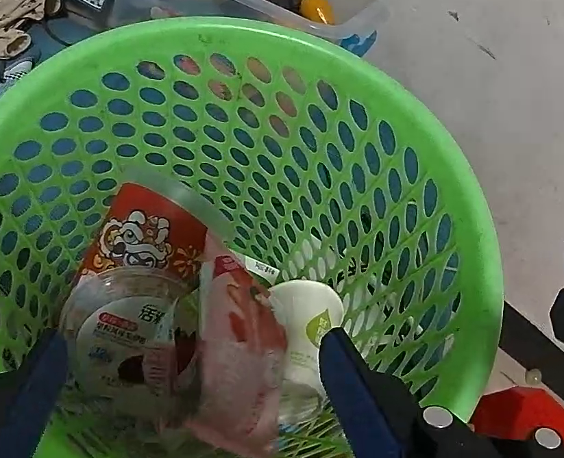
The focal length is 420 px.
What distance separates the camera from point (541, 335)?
985 millimetres

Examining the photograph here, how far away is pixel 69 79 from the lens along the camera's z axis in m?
0.196

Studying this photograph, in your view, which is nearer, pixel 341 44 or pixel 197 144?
pixel 197 144

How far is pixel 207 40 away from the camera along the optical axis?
0.236 m

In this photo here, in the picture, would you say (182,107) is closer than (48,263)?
No

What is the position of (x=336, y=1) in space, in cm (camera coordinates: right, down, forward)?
(12.0, -41.5, 69.7)

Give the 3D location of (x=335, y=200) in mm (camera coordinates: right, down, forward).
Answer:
(40, -21, 310)

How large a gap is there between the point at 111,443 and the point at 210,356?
0.064 m

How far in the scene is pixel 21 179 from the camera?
187 millimetres

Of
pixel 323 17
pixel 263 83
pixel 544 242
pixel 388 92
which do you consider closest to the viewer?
pixel 388 92

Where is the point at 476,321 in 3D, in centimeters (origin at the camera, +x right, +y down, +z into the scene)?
(9.5, 4.3, 18.3)

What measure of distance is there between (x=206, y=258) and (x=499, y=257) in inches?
6.36

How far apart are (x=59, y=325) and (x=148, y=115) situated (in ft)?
0.481

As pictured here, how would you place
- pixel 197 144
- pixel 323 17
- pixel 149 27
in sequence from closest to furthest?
pixel 149 27 < pixel 197 144 < pixel 323 17

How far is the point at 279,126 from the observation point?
291 mm

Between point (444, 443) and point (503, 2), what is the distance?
2.496 feet

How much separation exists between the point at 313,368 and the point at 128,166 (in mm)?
182

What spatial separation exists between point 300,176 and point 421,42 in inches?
22.17

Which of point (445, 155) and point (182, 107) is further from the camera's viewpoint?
point (182, 107)

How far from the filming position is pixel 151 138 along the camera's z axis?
11.03 inches

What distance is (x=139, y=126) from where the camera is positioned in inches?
10.42

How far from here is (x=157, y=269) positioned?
0.786 feet

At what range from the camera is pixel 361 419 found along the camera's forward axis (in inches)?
3.42
